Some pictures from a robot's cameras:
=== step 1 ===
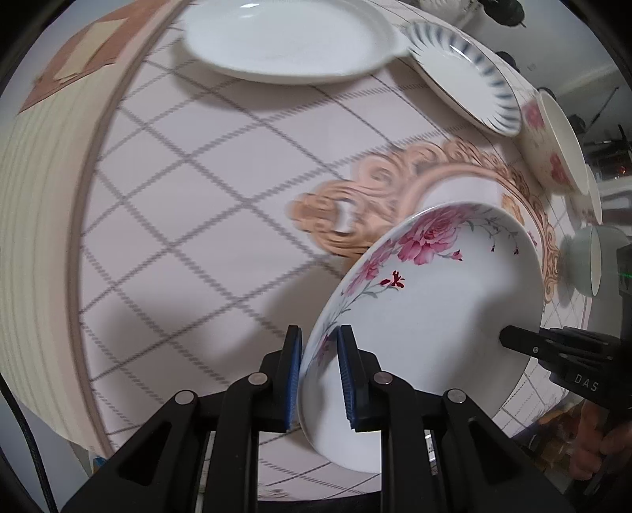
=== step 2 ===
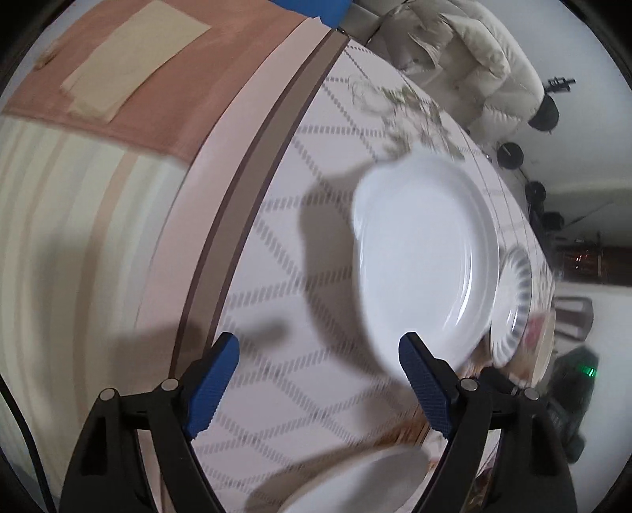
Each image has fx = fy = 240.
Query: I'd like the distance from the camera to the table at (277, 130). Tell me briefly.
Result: 158 mm or so.
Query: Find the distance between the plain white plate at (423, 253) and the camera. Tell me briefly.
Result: The depth is 220 mm.
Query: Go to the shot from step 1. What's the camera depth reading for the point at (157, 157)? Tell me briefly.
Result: Maybe 153 mm.
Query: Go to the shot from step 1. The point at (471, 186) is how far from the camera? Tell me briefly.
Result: About 203 mm from the camera.
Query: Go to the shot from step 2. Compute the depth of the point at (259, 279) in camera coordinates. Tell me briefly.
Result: Its depth is about 160 mm.
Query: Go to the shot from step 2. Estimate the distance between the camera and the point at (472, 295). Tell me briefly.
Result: 257 mm or so.
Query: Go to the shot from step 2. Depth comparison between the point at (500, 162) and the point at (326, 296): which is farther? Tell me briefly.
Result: Looks like the point at (500, 162).
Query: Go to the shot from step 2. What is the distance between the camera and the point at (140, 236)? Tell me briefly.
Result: Approximately 126 mm.
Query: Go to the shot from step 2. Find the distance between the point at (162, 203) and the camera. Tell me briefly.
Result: I'd estimate 130 mm.
